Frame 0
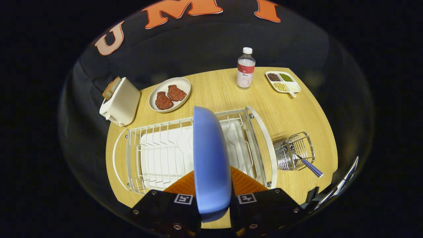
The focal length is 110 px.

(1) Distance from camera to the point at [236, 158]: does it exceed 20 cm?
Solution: Yes
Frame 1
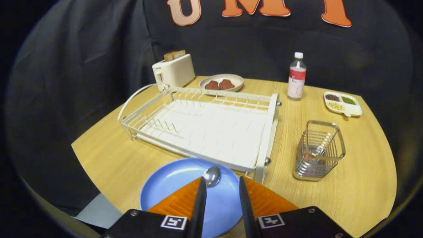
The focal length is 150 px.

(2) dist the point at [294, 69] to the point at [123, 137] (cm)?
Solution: About 61.9 cm
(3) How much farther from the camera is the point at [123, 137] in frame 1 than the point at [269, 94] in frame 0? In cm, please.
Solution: 6.8 cm
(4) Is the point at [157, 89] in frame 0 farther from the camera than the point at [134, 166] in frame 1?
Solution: Yes
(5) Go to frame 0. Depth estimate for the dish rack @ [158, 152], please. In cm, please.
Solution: About 30.4 cm
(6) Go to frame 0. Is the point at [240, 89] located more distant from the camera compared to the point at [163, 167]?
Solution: Yes
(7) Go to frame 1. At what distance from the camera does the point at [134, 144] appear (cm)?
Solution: About 39.8 cm
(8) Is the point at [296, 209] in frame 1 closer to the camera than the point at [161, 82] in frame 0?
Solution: Yes
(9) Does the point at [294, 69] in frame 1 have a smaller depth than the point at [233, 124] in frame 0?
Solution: No
